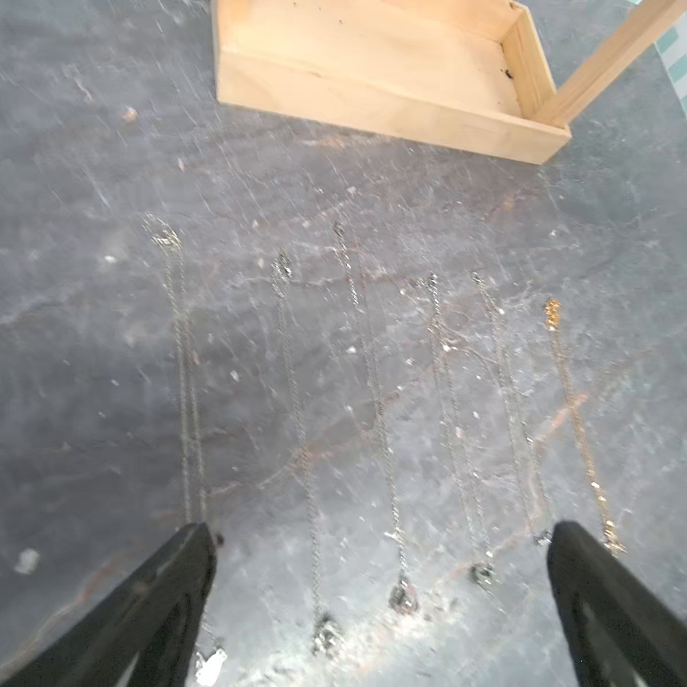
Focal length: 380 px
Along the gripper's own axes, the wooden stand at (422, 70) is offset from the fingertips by five centimetres right, thirteen centimetres up and thirty-five centimetres forward.
